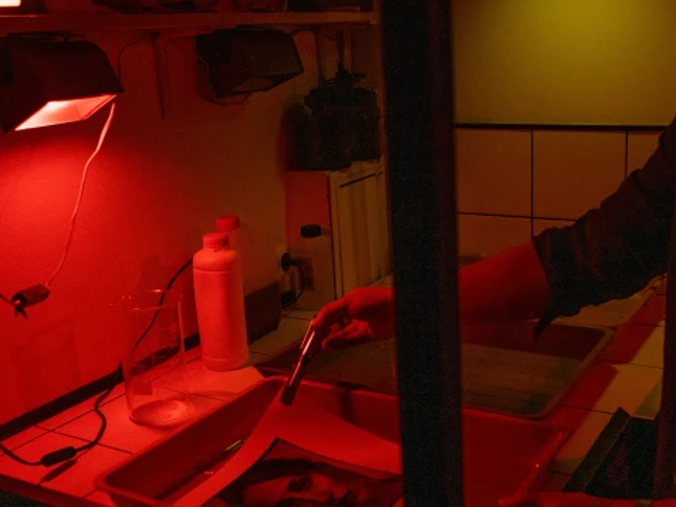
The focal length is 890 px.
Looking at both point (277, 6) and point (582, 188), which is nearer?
point (277, 6)

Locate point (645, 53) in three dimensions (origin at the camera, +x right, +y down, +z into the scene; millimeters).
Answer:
(658, -429, 1881)

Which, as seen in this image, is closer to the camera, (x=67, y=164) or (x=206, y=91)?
(x=67, y=164)

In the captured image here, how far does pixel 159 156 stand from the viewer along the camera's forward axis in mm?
1592

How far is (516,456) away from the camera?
124 centimetres

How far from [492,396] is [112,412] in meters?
0.61

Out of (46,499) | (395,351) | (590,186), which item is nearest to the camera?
(395,351)

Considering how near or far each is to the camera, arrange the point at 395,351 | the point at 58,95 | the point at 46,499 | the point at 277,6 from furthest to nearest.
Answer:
the point at 277,6, the point at 58,95, the point at 46,499, the point at 395,351

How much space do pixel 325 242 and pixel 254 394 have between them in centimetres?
61

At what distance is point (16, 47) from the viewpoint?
1206 mm

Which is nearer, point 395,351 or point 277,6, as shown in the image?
point 395,351

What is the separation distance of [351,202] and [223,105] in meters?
0.40

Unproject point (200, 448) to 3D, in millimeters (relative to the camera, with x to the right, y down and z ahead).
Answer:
(-199, 284, 1294)

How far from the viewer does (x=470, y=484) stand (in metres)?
1.19

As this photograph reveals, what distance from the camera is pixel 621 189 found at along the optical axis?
119 centimetres

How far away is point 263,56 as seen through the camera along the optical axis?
63.0 inches

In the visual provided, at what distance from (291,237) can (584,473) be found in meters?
0.98

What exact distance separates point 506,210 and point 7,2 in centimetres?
128

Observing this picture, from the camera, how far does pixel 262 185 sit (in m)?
1.85

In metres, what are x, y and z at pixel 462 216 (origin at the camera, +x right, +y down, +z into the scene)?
(0.31, -0.09, 2.18)

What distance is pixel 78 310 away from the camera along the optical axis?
1.46 m

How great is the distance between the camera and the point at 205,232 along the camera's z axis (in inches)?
67.7

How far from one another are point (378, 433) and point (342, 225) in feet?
2.28
